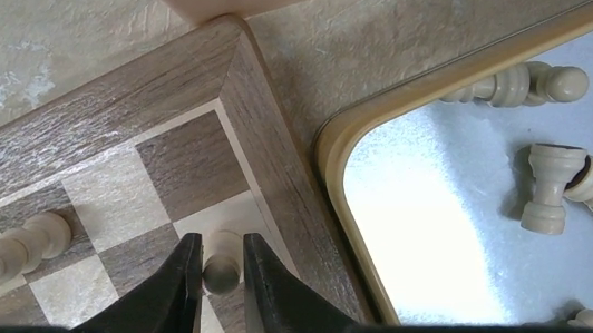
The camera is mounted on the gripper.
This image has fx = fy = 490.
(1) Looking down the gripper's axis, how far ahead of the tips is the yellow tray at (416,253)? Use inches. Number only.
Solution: 0.7
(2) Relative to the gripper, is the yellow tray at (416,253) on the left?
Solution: No.
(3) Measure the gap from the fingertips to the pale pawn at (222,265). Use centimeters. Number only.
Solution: 2.0
